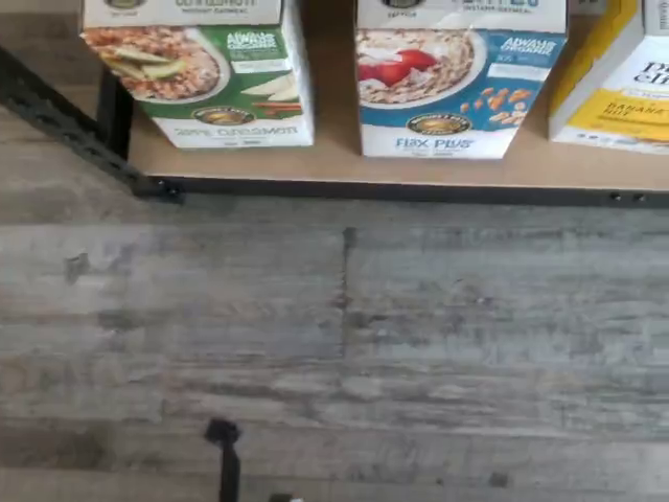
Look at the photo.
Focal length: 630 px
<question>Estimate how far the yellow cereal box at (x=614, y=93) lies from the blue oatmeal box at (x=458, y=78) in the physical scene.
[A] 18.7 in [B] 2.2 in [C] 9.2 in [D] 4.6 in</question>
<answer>D</answer>
